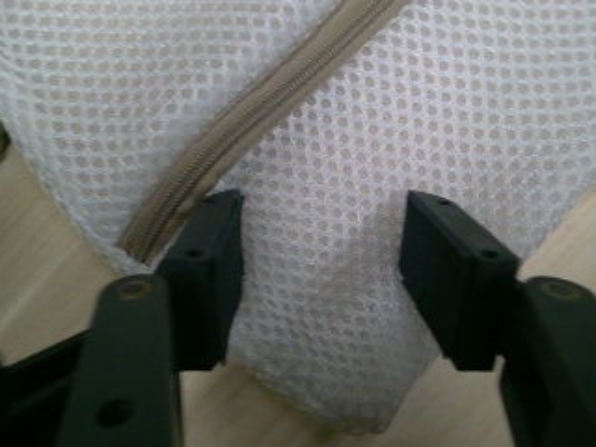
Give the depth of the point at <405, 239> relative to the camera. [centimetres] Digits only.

9.6

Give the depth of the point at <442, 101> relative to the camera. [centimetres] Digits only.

9.9

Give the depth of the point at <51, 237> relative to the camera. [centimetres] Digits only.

10.8

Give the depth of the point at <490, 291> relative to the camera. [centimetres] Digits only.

7.0

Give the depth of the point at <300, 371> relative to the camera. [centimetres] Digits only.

9.7

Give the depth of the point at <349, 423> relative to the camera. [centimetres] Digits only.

9.8

